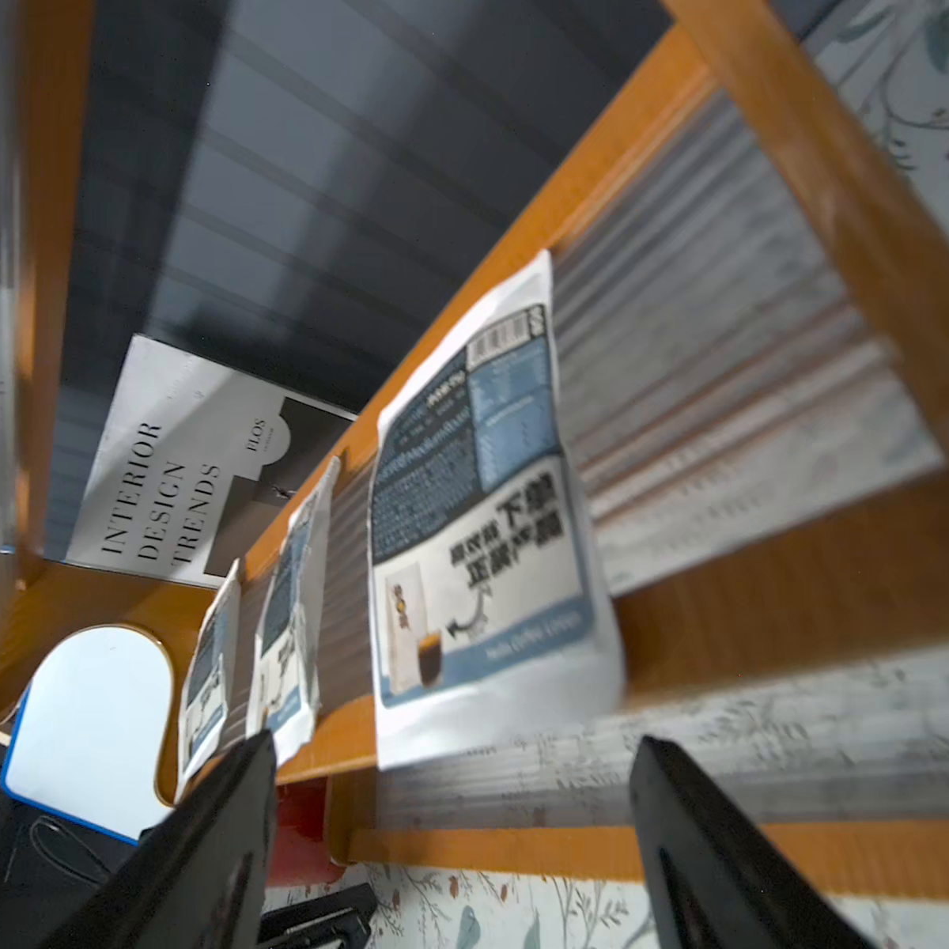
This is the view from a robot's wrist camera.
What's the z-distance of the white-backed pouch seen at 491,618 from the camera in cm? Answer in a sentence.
The white-backed pouch seen at 491,618 is at a depth of 13.4 centimeters.
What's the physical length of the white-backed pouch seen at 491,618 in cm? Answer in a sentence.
At full length, the white-backed pouch seen at 491,618 measures close to 12.0 centimeters.
